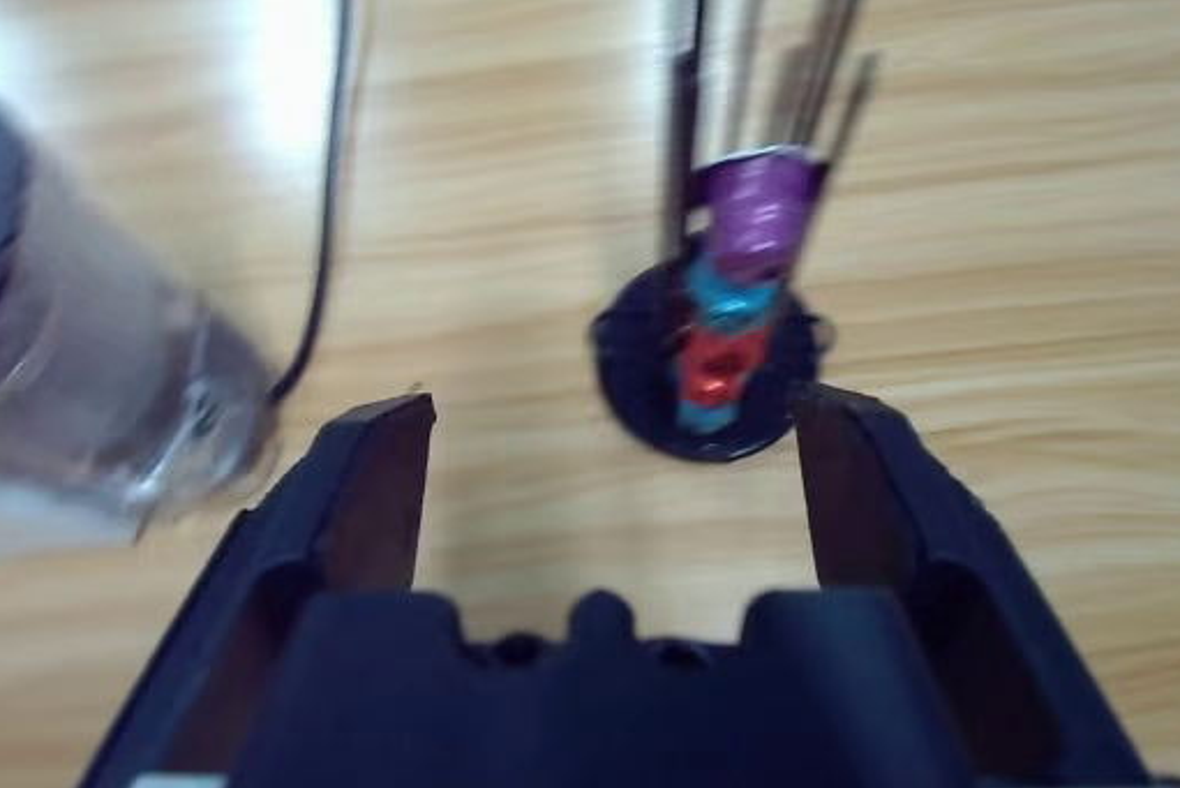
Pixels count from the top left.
Prompt: I'm wondering whether the purple capsule near (x=760, y=192) is less wide than 50 mm.
Response: yes

